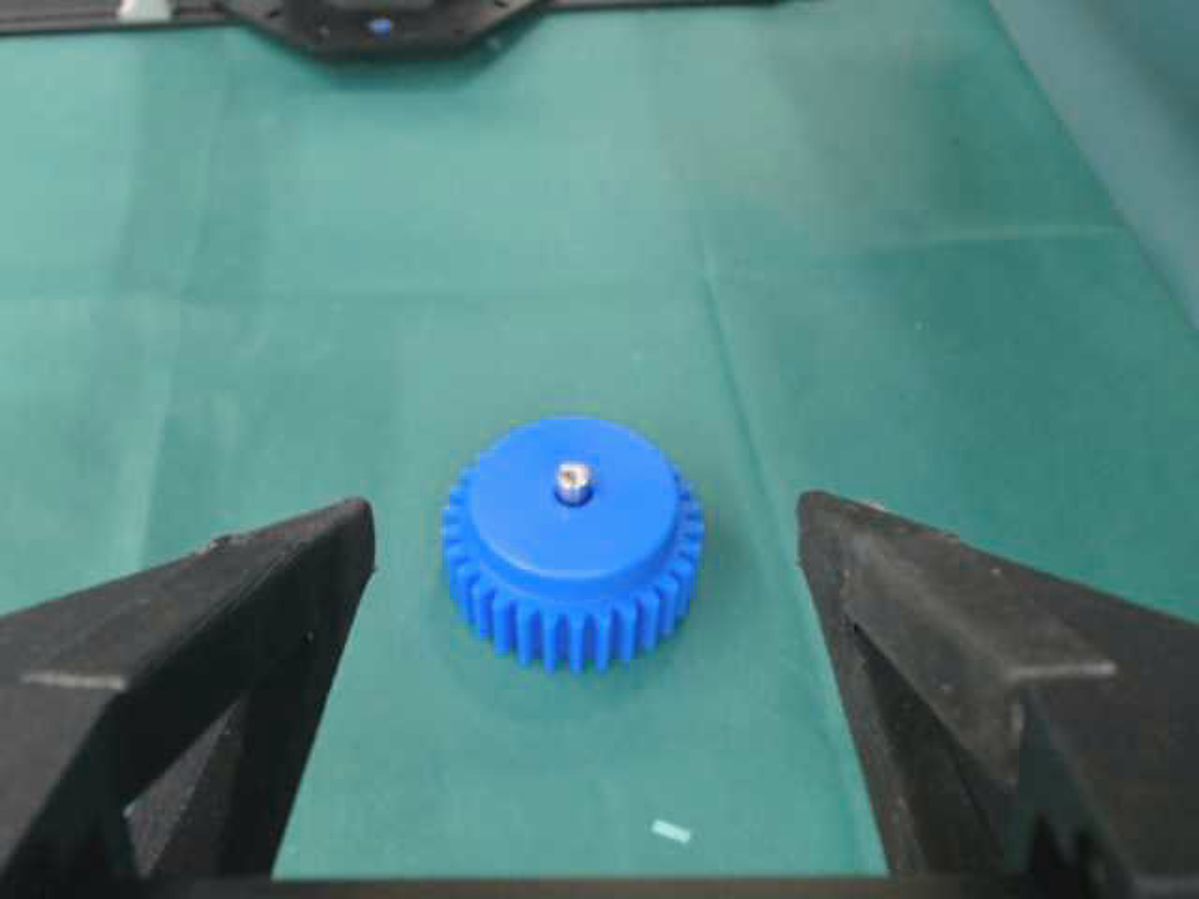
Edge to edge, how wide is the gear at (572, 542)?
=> Around 8.7 centimeters
